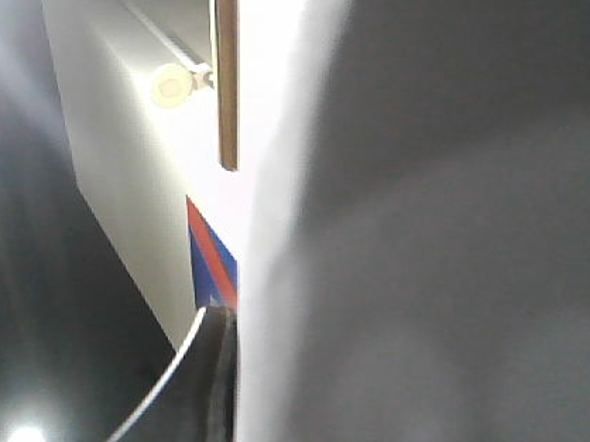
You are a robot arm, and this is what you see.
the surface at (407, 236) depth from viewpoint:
68 mm
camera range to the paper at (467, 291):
65 mm
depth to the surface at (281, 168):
80 mm
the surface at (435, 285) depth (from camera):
66 mm
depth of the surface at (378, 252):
70 mm
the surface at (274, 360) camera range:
77 mm
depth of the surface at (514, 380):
64 mm
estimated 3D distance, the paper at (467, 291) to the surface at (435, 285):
3 mm
